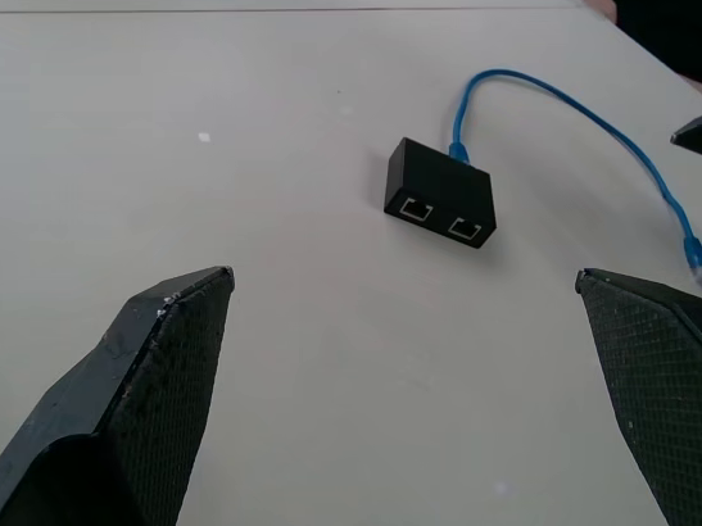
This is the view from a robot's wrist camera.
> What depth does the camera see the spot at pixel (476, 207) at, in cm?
approximately 25.3 centimetres
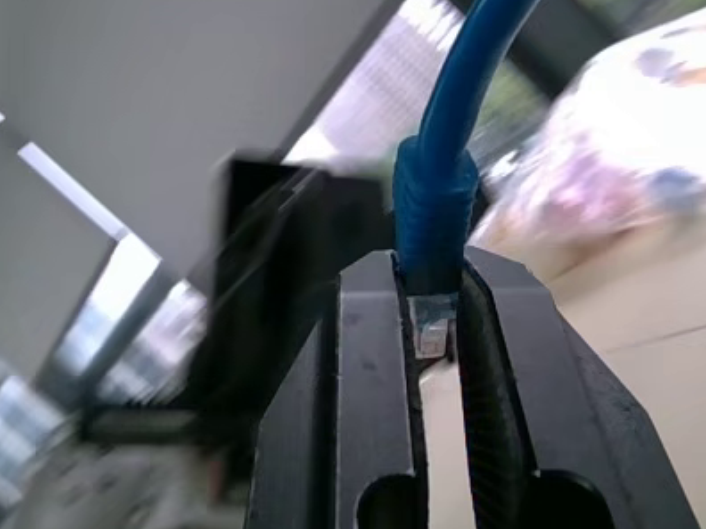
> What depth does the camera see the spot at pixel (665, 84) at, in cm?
approximately 48.5 centimetres
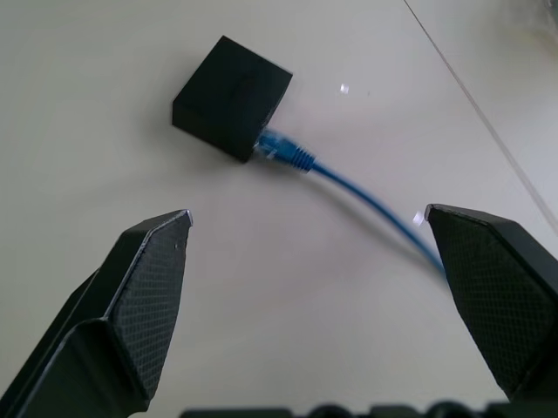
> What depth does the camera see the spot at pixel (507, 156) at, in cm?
approximately 26.4 centimetres
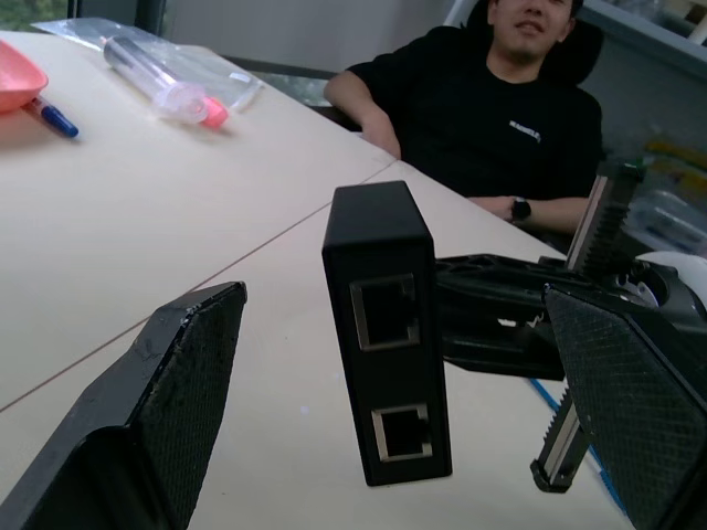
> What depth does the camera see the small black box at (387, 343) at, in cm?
approximately 9.3 centimetres
